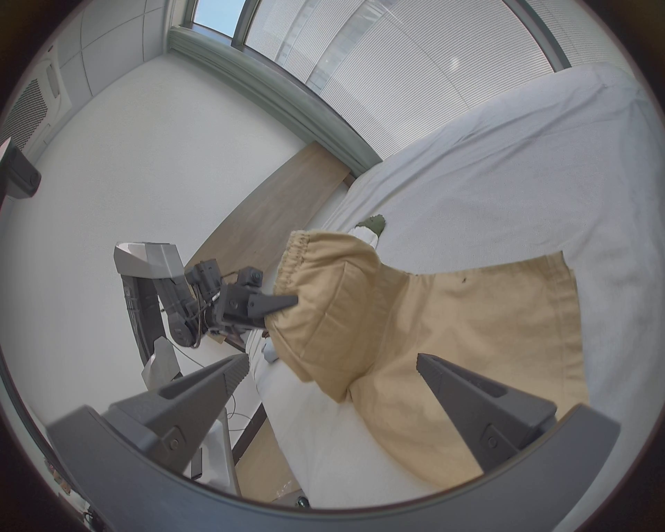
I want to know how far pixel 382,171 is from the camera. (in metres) 0.938 metres
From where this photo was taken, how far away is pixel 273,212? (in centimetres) 104.4 centimetres
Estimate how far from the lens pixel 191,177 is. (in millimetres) 861 millimetres
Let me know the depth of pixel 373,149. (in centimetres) 122.6 centimetres
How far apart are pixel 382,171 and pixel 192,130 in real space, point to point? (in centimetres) 132.3 centimetres
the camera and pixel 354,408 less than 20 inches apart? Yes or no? Yes
